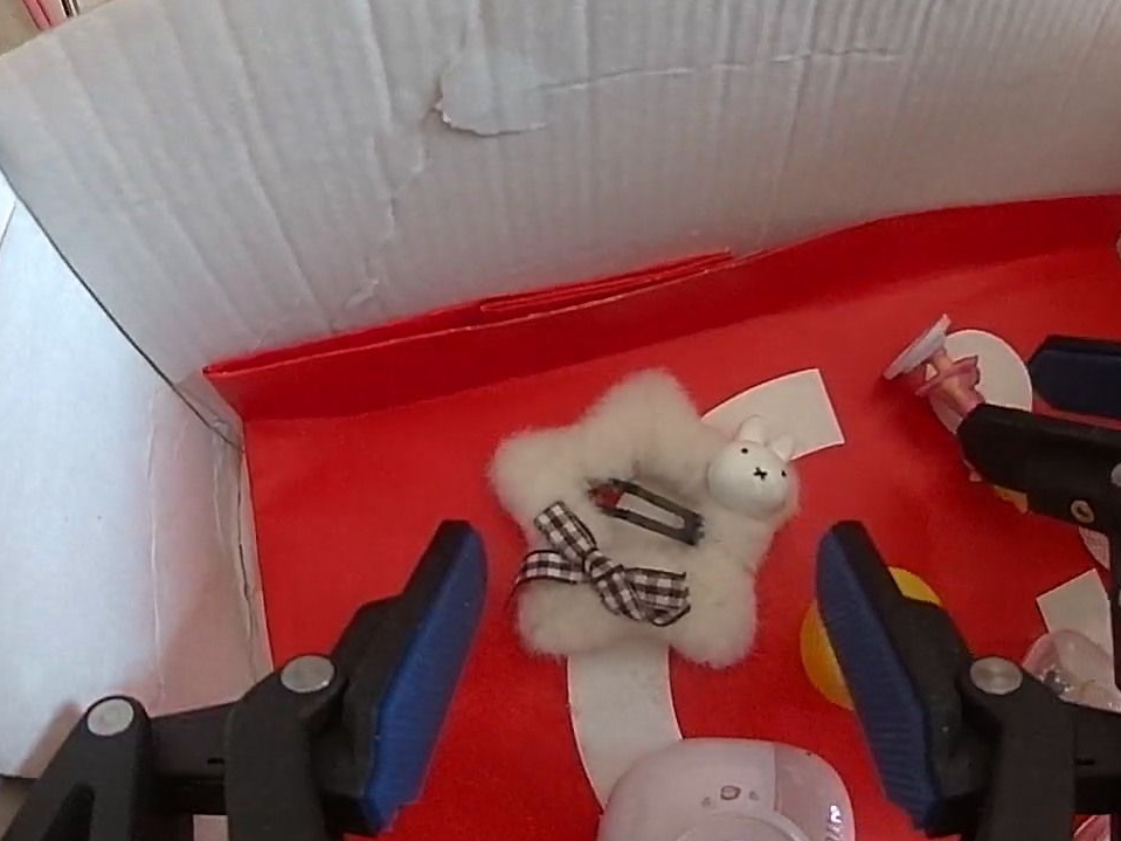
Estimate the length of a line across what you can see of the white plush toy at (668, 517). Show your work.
Real size ≈ 5.6 cm
Edge pixels: (505, 507), (780, 525)
Size in the image = √((780 − 505)² + (525 − 507)²) = 276 px
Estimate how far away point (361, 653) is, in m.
0.080
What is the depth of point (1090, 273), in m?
0.192
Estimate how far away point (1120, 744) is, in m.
0.061
